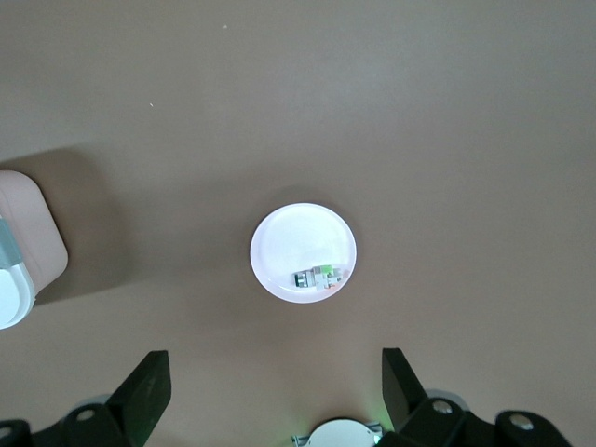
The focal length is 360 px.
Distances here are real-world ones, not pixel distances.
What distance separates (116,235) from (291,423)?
20.16 inches

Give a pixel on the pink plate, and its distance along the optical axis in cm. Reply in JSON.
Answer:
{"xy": [303, 251], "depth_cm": 63.9}

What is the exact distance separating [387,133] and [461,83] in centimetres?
13.7

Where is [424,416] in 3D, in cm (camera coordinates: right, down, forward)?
(3.5, 5.4, 10.1)

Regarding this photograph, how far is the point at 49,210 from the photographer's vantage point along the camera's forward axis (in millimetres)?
617

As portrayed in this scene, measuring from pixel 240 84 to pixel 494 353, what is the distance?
27.05 inches

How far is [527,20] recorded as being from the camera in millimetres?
544

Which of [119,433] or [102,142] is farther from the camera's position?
[102,142]

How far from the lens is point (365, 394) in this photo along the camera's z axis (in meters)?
0.728

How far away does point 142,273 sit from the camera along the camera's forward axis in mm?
652

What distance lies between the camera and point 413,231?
635 mm

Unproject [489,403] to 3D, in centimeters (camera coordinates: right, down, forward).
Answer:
(39.2, 37.0, 73.8)

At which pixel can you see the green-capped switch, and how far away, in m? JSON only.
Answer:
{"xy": [318, 277], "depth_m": 0.638}

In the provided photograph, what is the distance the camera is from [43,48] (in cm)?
54.8

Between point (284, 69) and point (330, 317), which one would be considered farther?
point (330, 317)

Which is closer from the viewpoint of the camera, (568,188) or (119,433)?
(119,433)

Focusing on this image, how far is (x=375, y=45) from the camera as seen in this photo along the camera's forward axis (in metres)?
0.551

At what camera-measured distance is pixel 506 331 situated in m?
0.692

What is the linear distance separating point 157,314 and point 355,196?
0.426 m
